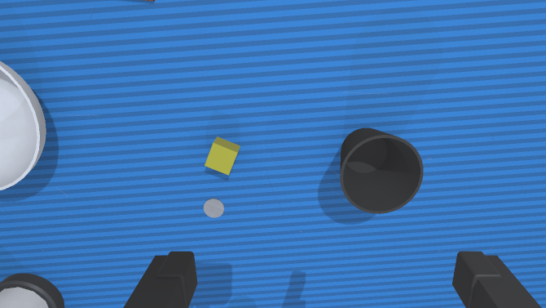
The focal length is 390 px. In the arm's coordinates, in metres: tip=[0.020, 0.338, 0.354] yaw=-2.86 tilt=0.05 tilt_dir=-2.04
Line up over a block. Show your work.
Block: pixel (222, 155)
Where the gripper would land: (298, 115)
Gap right in the image: about -0.087 m
Gap up in the image: about -0.038 m
Image right, in the arm's axes = (cos(yaw), sin(yaw)) = (cos(-2.86), sin(-2.86)) = (-0.961, -0.278)
Image up, in the arm's axes = (-sin(yaw), cos(yaw)) = (0.278, -0.961)
Move = gap right * image right + gap up * image up = -0.087 * (-0.961, -0.278) + (-0.038) * (0.278, -0.961) = (0.073, 0.061) m
Target = tip + move = (0.020, 0.338) + (0.073, 0.061) = (0.093, 0.399) m
Distance to move = sqrt(0.073^2 + 0.061^2) = 0.095 m
Lined up already (within 0.02 m)? 0.095 >= 0.02, so no
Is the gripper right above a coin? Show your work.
Coin: pixel (213, 207)
Where the gripper would land: (298, 115)
Gap right in the image: about -0.107 m
Gap up in the image: about -0.114 m
Image right, in the arm's axes = (cos(yaw), sin(yaw)) = (cos(-2.86), sin(-2.86)) = (-0.961, -0.278)
Image up, in the arm's axes = (-sin(yaw), cos(yaw)) = (0.278, -0.961)
Move = gap right * image right + gap up * image up = -0.107 * (-0.961, -0.278) + (-0.114) * (0.278, -0.961) = (0.071, 0.139) m
Target = tip + move = (0.020, 0.338) + (0.071, 0.139) = (0.091, 0.477) m
Distance to move = sqrt(0.071^2 + 0.139^2) = 0.156 m
Lined up (within 0.02 m)? 0.156 >= 0.02, so no
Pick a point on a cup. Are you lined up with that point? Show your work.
Cup: pixel (378, 170)
Where the gripper would land: (298, 115)
Gap right in the image: about 0.096 m
Gap up in the image: about -0.066 m
Image right, in the arm's axes = (cos(yaw), sin(yaw)) = (cos(-2.86), sin(-2.86)) = (-0.961, -0.278)
Image up, in the arm's axes = (-sin(yaw), cos(yaw)) = (0.278, -0.961)
Move = gap right * image right + gap up * image up = 0.096 * (-0.961, -0.278) + (-0.066) * (0.278, -0.961) = (-0.111, 0.037) m
Target = tip + move = (0.020, 0.338) + (-0.111, 0.037) = (-0.091, 0.375) m
Distance to move = sqrt((-0.111)^2 + 0.037^2) = 0.117 m
Lined up (within 0.02 m)? 0.117 >= 0.02, so no
